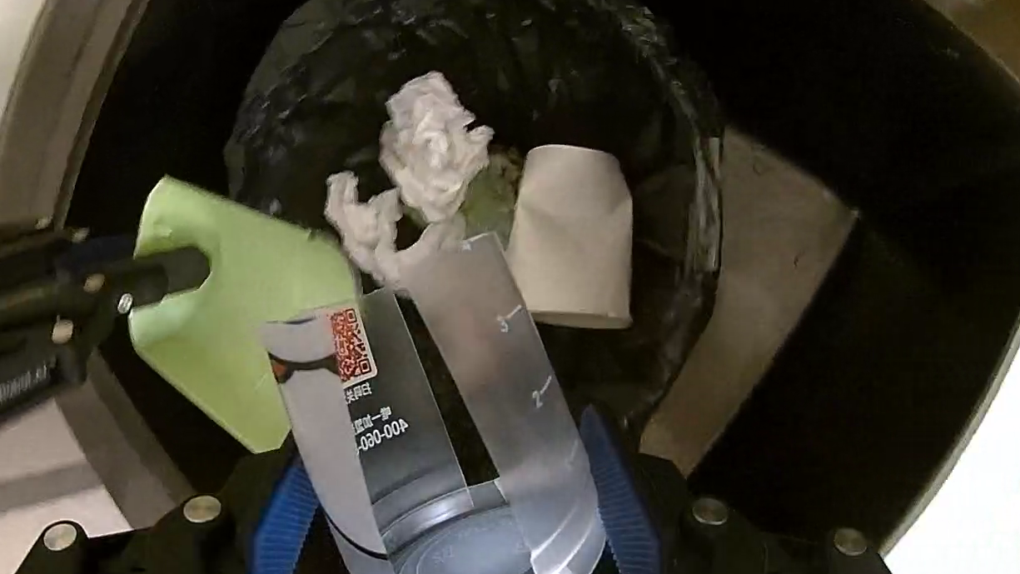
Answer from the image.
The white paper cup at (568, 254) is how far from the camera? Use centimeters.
Estimated at 23.9 centimeters.

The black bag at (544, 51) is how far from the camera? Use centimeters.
Estimated at 22.9 centimeters.

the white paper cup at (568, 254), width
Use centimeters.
Probably around 6.1 centimeters.

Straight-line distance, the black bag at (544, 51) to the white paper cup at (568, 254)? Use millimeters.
Roughly 101 millimeters.

